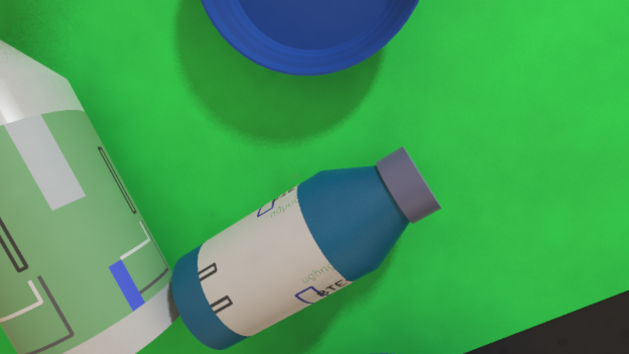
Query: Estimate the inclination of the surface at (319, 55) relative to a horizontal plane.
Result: 56 degrees.
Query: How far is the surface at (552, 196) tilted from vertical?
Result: 90 degrees.
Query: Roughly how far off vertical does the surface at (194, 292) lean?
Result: 64 degrees.
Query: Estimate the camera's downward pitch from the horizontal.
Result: 75 degrees.
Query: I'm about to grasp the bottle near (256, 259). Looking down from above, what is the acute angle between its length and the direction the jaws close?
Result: 34 degrees.
